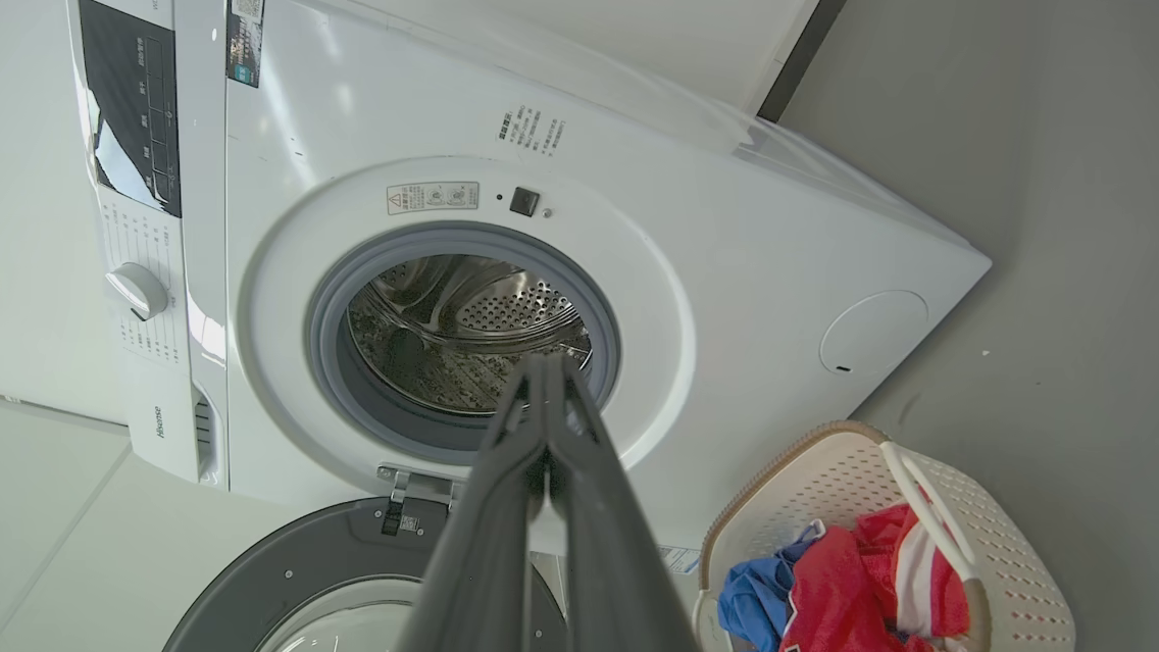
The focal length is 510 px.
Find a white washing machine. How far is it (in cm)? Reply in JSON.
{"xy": [417, 197], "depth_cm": 44.0}
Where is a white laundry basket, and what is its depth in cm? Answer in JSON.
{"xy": [844, 475], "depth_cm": 52.8}
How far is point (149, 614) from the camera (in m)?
1.156
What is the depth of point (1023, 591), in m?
0.345
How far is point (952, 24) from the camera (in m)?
0.615
